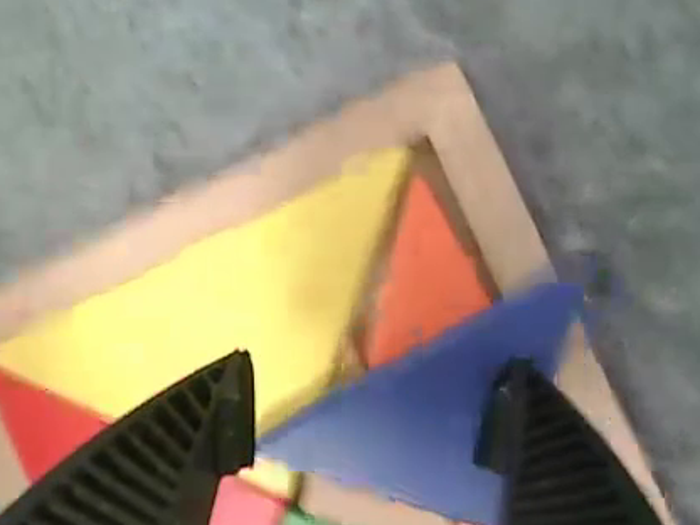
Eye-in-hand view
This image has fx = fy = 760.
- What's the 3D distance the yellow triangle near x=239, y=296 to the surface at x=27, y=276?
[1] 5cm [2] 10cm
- 1
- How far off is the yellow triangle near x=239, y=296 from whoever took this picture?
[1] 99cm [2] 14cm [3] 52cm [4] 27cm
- 2
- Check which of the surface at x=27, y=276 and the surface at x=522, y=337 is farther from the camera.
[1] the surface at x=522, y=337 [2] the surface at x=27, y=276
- 2
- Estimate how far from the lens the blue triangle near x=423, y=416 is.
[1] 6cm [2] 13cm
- 2
